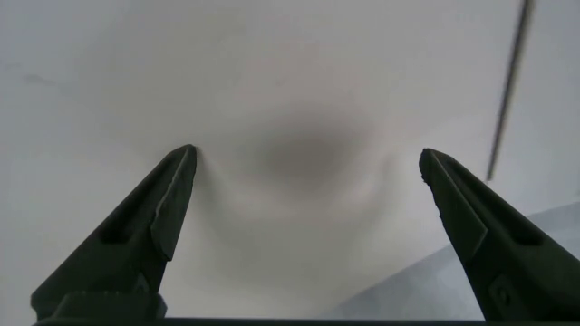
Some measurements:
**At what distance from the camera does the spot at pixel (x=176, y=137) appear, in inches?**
5.7 in

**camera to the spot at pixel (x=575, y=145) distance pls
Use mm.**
214 mm

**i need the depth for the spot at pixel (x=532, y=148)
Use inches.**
8.3 in

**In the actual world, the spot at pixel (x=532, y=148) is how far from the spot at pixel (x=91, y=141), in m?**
0.279 m

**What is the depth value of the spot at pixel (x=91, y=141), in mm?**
138 mm

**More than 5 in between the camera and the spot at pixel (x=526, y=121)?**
yes

